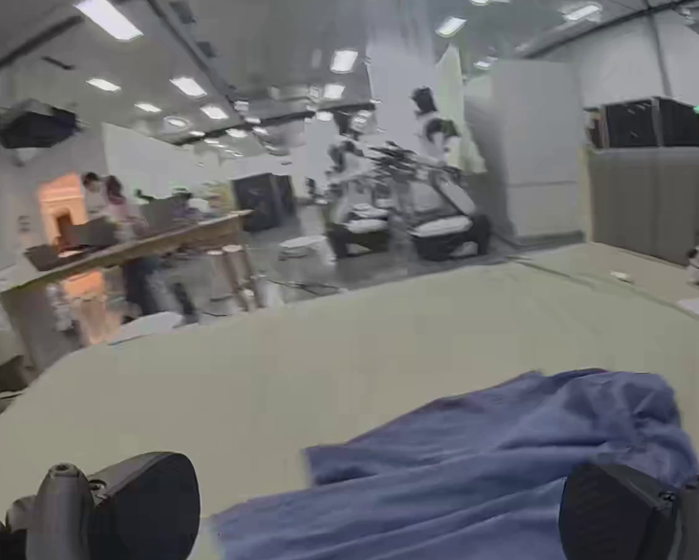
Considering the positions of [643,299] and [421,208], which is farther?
[421,208]

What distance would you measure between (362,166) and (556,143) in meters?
1.94

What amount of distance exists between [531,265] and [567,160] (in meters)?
2.60

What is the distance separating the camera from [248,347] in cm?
79.8

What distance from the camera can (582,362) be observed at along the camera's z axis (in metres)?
0.48

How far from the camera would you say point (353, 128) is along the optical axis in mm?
3679

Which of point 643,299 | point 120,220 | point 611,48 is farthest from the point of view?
point 611,48

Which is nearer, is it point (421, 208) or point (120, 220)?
point (120, 220)

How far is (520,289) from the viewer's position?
82.5 cm

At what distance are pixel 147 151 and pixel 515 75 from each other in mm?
7140

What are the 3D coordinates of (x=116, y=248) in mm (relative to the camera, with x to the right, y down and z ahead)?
(-1242, -176, 1639)

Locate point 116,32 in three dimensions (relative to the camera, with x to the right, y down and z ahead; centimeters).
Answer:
(-293.8, -305.3, 308.5)

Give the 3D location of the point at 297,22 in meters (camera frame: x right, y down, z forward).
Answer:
(-1.163, -5.304, 6.079)

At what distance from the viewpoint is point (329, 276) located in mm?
3207

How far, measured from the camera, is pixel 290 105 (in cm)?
745.8

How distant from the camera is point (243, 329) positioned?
92.3 cm

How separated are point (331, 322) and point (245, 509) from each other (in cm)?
55.4

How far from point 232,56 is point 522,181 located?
6.86m

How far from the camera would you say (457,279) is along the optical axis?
99.8cm

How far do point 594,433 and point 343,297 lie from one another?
780mm

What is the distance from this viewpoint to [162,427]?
52.7 cm

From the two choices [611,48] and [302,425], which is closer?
[302,425]

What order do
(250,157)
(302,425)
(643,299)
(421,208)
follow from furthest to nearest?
(250,157)
(421,208)
(643,299)
(302,425)
